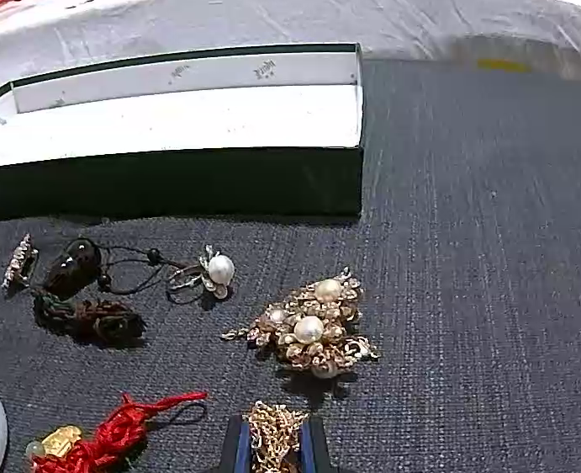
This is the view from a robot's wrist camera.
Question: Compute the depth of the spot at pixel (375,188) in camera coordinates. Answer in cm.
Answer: Approximately 27.2 centimeters.

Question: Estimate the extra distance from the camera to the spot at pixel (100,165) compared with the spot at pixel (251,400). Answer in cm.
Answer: Approximately 8.3 centimeters.

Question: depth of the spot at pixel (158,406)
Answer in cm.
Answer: Approximately 15.3 centimeters.

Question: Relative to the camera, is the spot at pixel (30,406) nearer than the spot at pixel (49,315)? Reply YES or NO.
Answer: YES.

